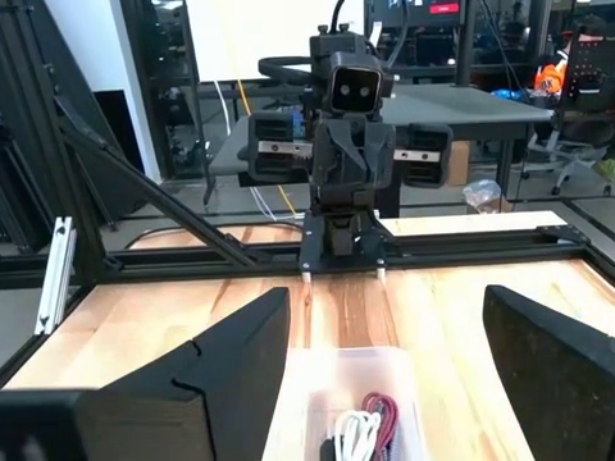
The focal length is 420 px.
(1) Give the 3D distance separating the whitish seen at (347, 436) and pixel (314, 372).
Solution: ~0.09 meters
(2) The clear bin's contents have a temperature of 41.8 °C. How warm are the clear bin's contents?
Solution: The clear bin's contents are at 41.8 °C.
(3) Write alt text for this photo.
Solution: A gripper's view of a wooden workbench with a clear bin of cables and a black robotic device mounted on a frame behind it.
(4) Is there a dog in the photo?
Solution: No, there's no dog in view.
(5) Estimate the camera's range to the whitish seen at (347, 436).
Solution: ~0.30 meters
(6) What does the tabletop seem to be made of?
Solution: Light-coloured wood
